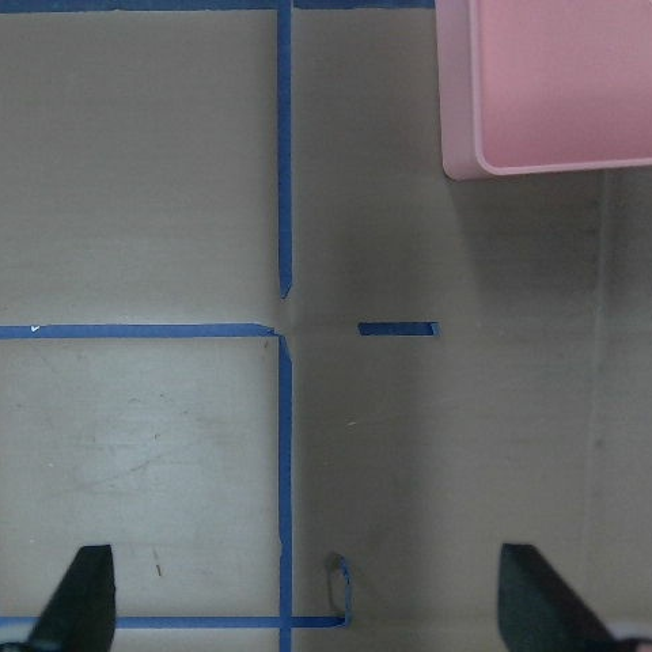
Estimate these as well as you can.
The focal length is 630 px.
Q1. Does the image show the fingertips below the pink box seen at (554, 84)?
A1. Yes.

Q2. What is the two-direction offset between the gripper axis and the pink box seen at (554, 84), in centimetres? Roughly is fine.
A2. Shift 20 centimetres to the right and 20 centimetres up.

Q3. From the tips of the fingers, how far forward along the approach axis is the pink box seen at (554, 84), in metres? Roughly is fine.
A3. About 0.33 metres, forward only.

